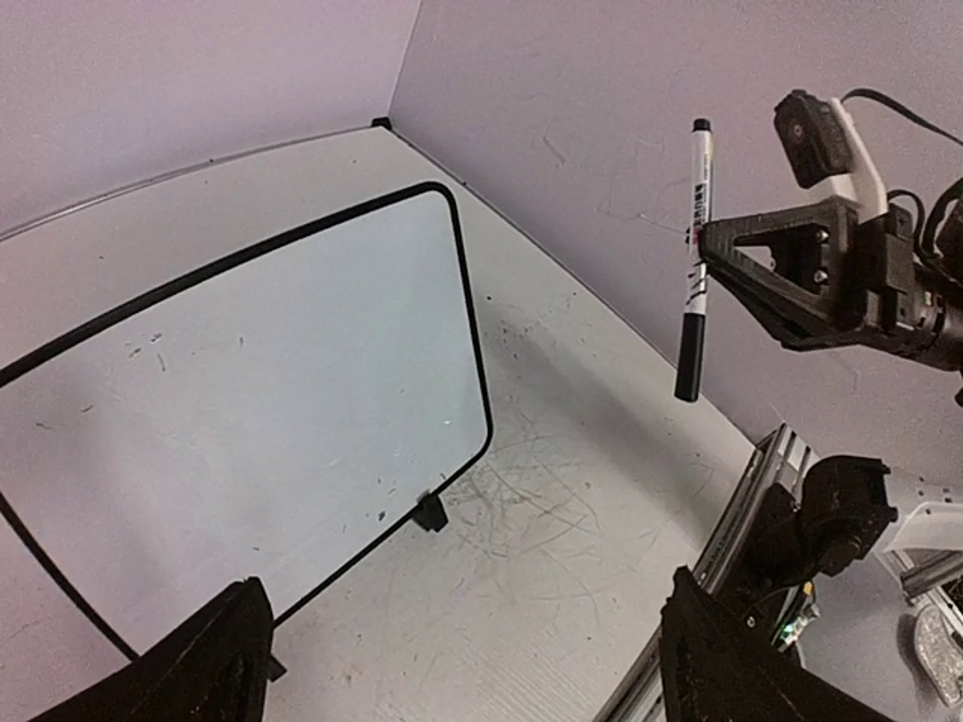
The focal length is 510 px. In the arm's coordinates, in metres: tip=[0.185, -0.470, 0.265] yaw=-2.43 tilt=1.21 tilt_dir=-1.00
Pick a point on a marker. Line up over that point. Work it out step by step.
Marker: pixel (694, 322)
Where the gripper would land: (329, 687)
Gap right in the picture ~ 0.117 m
Gap up in the picture ~ 0.137 m
Picture right, in the arm's axes = (cos(yaw), sin(yaw)) = (cos(-2.43), sin(-2.43)) = (-0.757, -0.653)
Picture up, in the arm's axes = (-sin(yaw), cos(yaw)) = (0.653, -0.757)
Move = gap right * picture right + gap up * picture up = 0.117 * (-0.757, -0.653) + 0.137 * (0.653, -0.757) = (0.001, -0.180) m
Target = tip + move = (0.185, -0.470) + (0.001, -0.180) = (0.186, -0.650) m
Length of the move = sqrt(0.001**2 + (-0.180)**2) = 0.180 m
Already lined up (within 0.02 m)? 0.180 >= 0.02, so no
